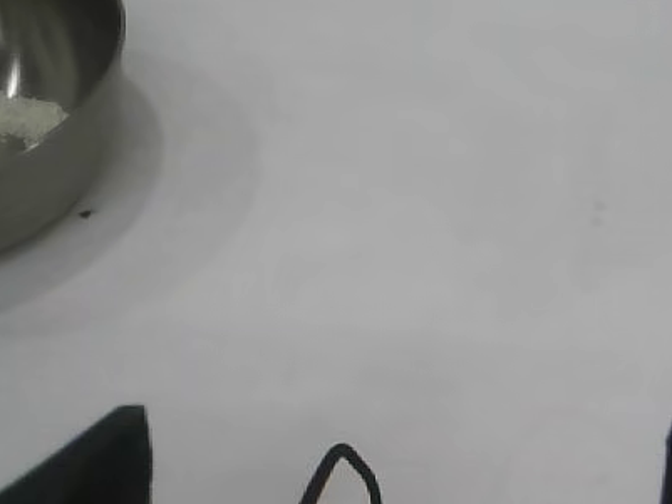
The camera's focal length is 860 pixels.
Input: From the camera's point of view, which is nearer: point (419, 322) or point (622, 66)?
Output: point (419, 322)
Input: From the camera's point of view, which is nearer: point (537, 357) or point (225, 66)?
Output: point (537, 357)
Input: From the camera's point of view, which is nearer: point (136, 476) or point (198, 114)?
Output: point (136, 476)
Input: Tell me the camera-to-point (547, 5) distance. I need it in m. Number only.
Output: 0.580
